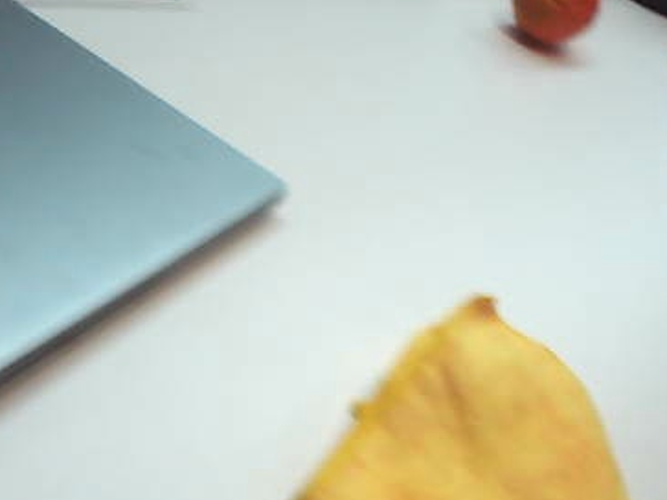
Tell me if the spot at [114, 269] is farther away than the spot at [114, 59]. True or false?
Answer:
False
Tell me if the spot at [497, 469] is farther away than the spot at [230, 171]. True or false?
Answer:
False
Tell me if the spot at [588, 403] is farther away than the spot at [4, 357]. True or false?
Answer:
True
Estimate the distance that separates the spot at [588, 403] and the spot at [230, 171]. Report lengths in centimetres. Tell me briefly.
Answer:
21.8 centimetres
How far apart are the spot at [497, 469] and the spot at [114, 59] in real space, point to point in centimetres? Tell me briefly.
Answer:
roughly 35.6 centimetres
